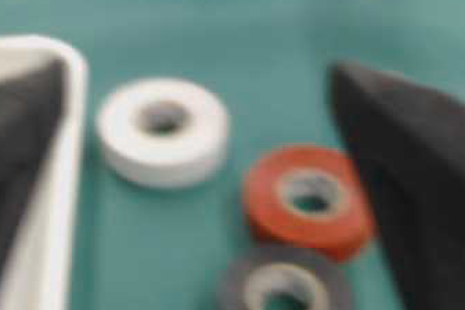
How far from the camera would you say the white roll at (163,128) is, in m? It's 0.558 m away.
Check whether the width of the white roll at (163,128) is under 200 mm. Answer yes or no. Yes.
